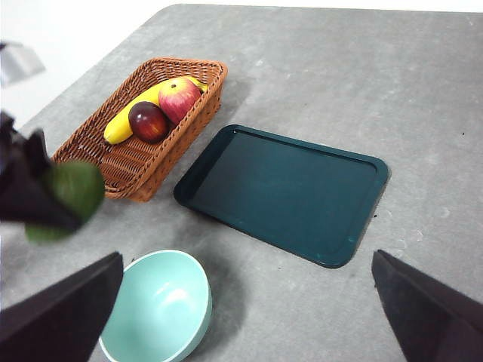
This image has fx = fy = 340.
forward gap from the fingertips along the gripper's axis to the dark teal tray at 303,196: 30.2 centimetres.
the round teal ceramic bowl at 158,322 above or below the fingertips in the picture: Below.
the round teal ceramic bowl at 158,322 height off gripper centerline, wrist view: Down 21.7 centimetres.
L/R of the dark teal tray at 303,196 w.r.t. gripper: Right.
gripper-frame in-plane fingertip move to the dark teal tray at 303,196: Right 7.2 centimetres / down 10.9 centimetres.
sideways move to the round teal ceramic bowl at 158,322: Left 10.0 centimetres.
